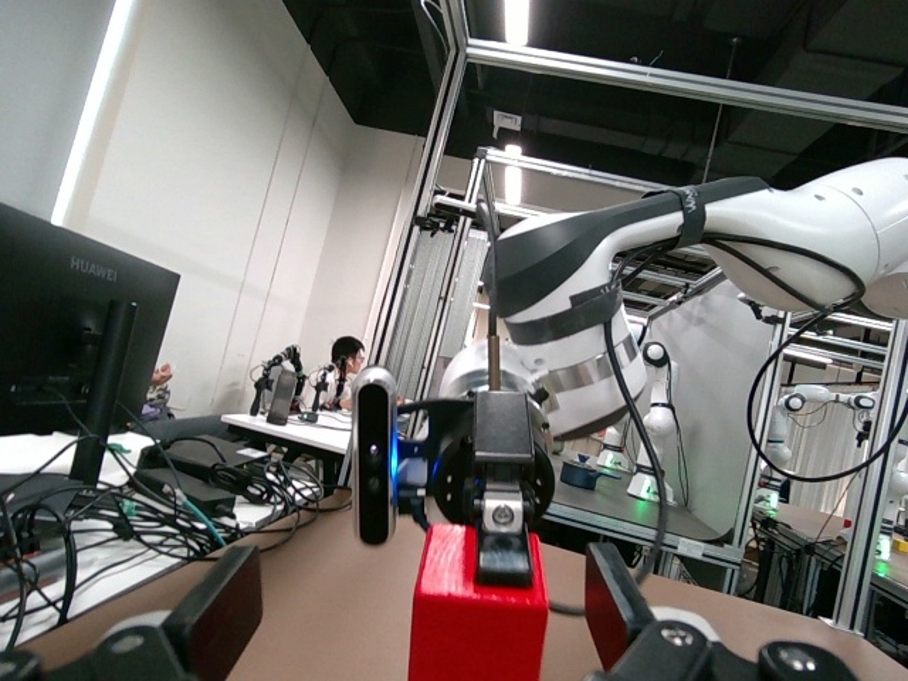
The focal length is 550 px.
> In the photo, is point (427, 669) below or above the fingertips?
Below
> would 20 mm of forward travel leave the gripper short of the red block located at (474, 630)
Yes
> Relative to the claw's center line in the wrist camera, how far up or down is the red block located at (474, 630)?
Down by 56 mm
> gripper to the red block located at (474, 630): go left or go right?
Right
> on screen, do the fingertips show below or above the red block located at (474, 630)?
Above
